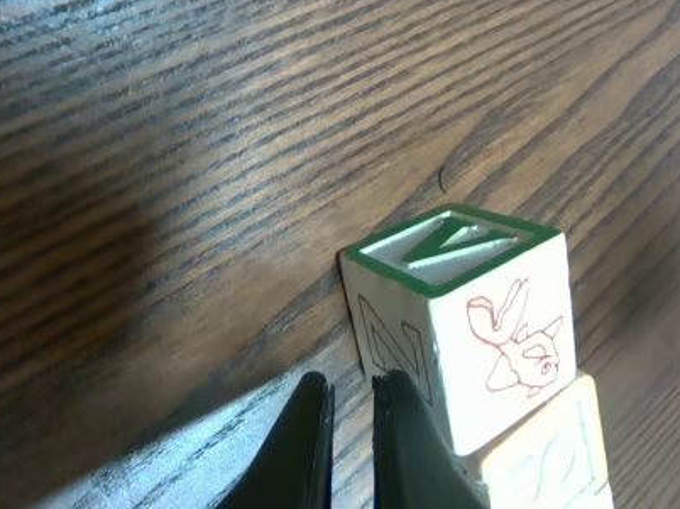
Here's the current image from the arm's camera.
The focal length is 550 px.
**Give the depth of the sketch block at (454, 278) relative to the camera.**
Maybe 8.9 centimetres.

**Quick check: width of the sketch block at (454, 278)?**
It measures about 4.1 centimetres.

